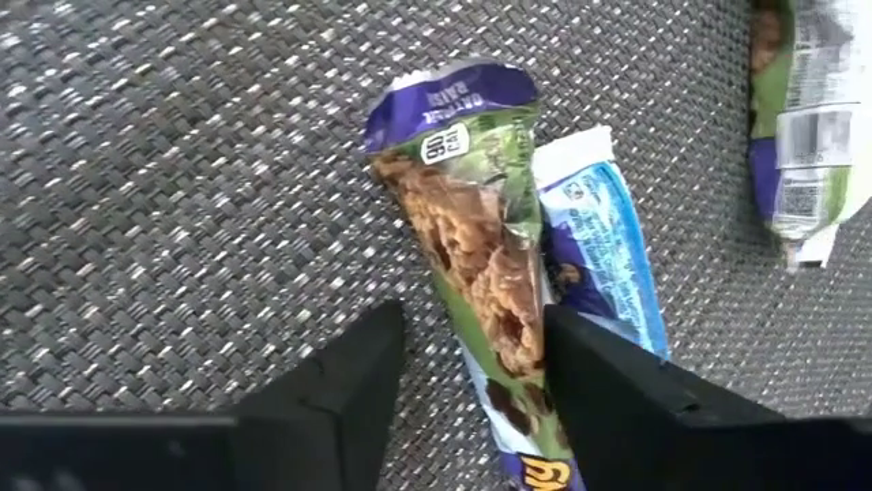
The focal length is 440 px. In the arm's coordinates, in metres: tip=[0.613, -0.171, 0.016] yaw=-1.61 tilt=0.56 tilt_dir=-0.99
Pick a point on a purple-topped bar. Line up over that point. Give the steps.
Purple-topped bar: pixel (469, 233)
Going straight down, the gripper lands at: (480, 326)
Gap right in the image ≈ -0.013 m
Gap up in the image ≈ 0.023 m
Image right, in the arm's axes = (cos(yaw), sin(yaw)) = (cos(-1.61), sin(-1.61)) = (-0.039, -0.999)
Image up, in the arm's axes = (-sin(yaw), cos(yaw)) = (0.999, -0.039)
Move = gap right · image right + gap up · image up = -0.013 · (-0.039, -0.999) + 0.023 · (0.999, -0.039) = (0.023, 0.012) m
New position = tip + move = (0.613, -0.171) + (0.023, 0.012) = (0.636, -0.159) m
Length of the move = √(0.023² + 0.012²) = 0.026 m
Lined up before the move (within 0.02 m)? 0.026 ≥ 0.02, so no
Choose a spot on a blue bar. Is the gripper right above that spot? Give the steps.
Blue bar: pixel (608, 246)
Going straight down, the gripper lands at: (480, 326)
Gap right in the image ≈ 0.025 m
Gap up in the image ≈ 0.020 m
Image right, in the arm's axes = (cos(yaw), sin(yaw)) = (cos(-1.61), sin(-1.61)) = (-0.039, -0.999)
Image up, in the arm's axes = (-sin(yaw), cos(yaw)) = (0.999, -0.039)
Move = gap right · image right + gap up · image up = 0.025 · (-0.039, -0.999) + 0.020 · (0.999, -0.039) = (0.019, -0.026) m
New position = tip + move = (0.613, -0.171) + (0.019, -0.026) = (0.632, -0.197) m
Length of the move = √(0.019² + (-0.026)²) = 0.032 m
Lined up (within 0.02 m)? 0.032 ≥ 0.02, so no
